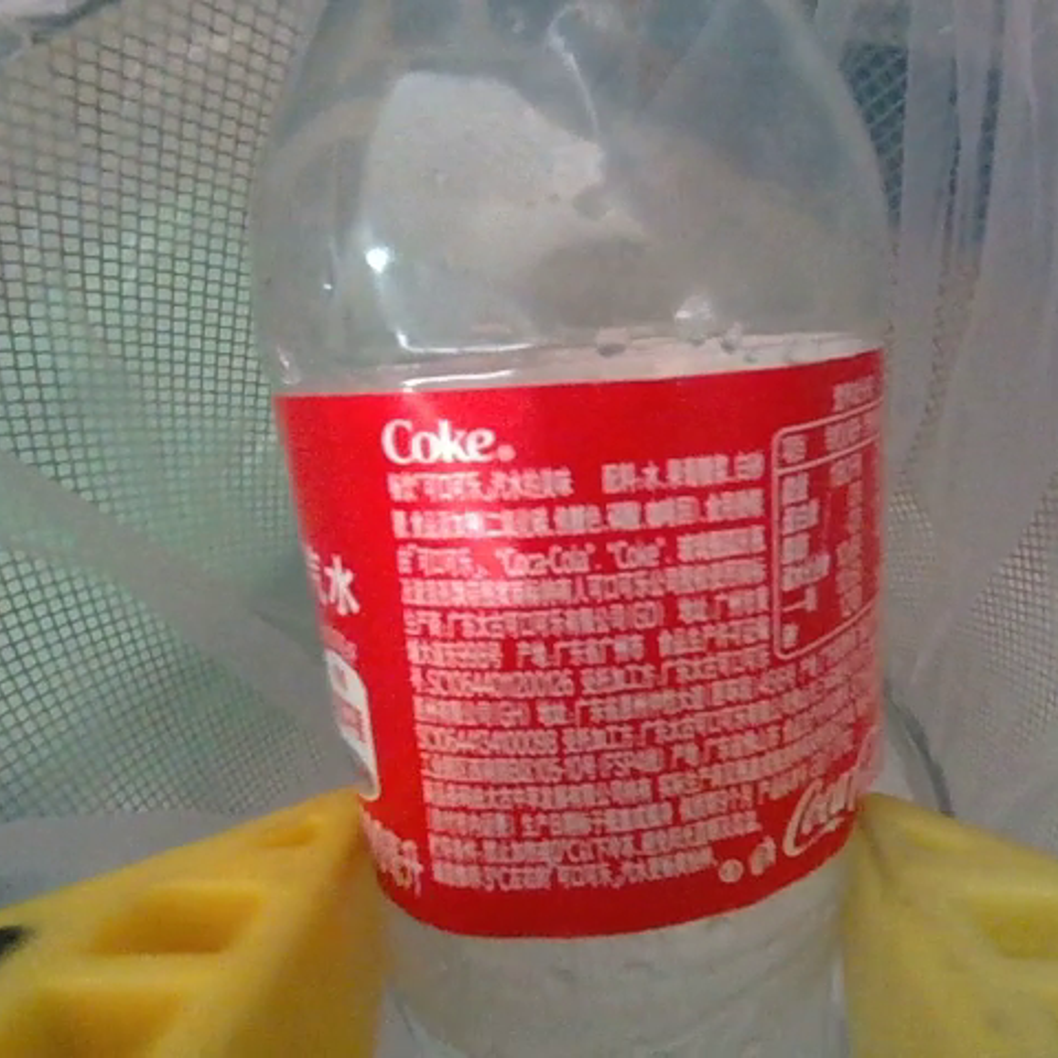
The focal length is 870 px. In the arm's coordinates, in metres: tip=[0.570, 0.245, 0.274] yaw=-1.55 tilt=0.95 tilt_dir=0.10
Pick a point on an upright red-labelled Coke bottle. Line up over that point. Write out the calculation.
Upright red-labelled Coke bottle: pixel (571, 596)
Where the gripper would land: (614, 838)
Gap right in the image ≈ -0.001 m
Gap up in the image ≈ 0.014 m
Image right, in the arm's axes = (cos(yaw), sin(yaw)) = (cos(-1.55), sin(-1.55)) = (0.021, -1.000)
Image up, in the arm's axes = (-sin(yaw), cos(yaw)) = (1.000, 0.021)
Move = gap right × image right + gap up × image up = -0.001 × (0.021, -1.000) + 0.014 × (1.000, 0.021) = (0.014, 0.001) m
Target = tip + move = (0.570, 0.245) + (0.014, 0.001) = (0.584, 0.246) m
Length of the move = √(0.014² + 0.001²) = 0.014 m
Lined up before moving (within 0.02 m)? 0.014 < 0.02, so yes
